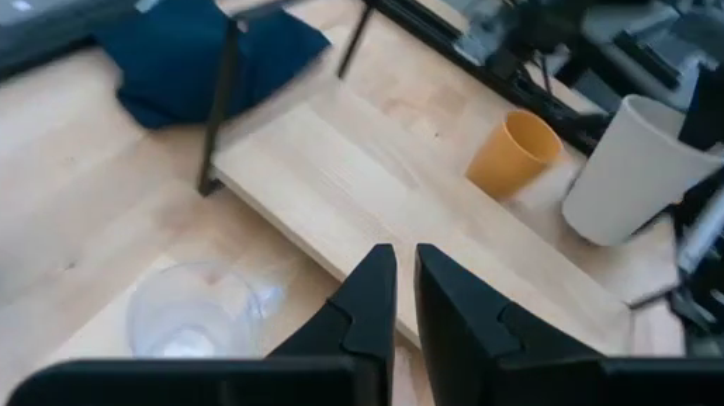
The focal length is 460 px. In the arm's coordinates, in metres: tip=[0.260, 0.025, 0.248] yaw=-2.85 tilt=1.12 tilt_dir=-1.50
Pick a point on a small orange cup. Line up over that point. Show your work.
Small orange cup: at (516, 153)
Going straight down, the gripper lands: below the picture
Error right in the picture ≈ 0.228 m
Error up in the picture ≈ 0.280 m
Picture right, in the arm's axes = (cos(yaw), sin(yaw)) = (cos(-2.85), sin(-2.85)) = (-0.958, -0.287)
Picture up, in the arm's axes = (-sin(yaw), cos(yaw)) = (0.287, -0.958)
Move = error right × picture right + error up × picture up = 0.228 × (-0.958, -0.287) + 0.280 × (0.287, -0.958) = (-0.138, -0.334) m
New position = tip + move = (0.260, 0.025) + (-0.138, -0.334) = (0.122, -0.309) m
Length of the move = √((-0.138)² + (-0.334)²) = 0.361 m
Lined up before moving (within 0.02 m)? 0.361 ≥ 0.02, so no
